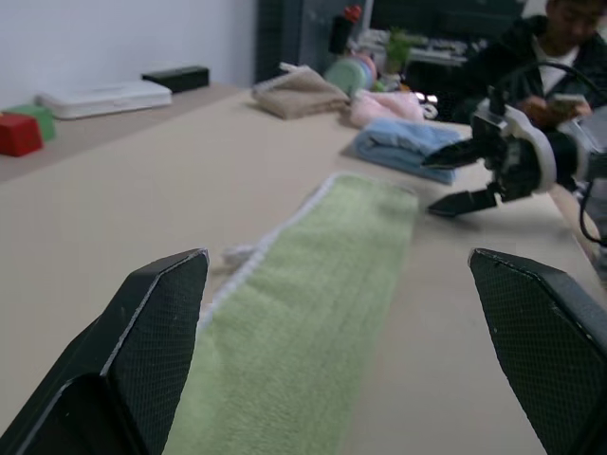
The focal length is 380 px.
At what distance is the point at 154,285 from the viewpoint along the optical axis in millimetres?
72

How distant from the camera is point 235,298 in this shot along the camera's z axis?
0.255m

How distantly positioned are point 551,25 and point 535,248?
39.53 inches

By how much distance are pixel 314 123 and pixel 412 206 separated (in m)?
0.323

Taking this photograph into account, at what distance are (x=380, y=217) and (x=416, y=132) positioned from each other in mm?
245

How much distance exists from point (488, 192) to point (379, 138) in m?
0.182

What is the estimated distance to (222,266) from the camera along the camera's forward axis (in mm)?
289

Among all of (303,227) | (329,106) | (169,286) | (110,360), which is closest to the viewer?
(110,360)

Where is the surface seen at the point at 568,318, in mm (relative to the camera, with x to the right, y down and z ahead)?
(46, 15, 64)

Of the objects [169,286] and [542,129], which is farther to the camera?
[542,129]

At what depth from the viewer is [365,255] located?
1.053ft

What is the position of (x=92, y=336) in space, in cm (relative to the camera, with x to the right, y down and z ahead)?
(-3.4, 1.8, 6.1)

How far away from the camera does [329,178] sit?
0.457 metres

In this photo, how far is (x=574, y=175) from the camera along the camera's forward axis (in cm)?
34.5

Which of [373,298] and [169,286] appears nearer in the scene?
[169,286]

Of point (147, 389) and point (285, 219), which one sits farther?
point (285, 219)

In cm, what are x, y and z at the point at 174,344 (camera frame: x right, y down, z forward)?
(-2.7, 2.4, 7.9)

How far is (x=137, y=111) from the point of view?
25.40 inches

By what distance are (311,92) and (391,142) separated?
0.283 metres

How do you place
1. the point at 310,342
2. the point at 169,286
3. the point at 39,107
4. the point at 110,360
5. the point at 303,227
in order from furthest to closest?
the point at 39,107, the point at 303,227, the point at 310,342, the point at 169,286, the point at 110,360

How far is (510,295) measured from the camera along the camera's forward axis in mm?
81

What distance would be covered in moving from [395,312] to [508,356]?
0.187 metres

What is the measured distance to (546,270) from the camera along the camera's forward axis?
0.075 metres
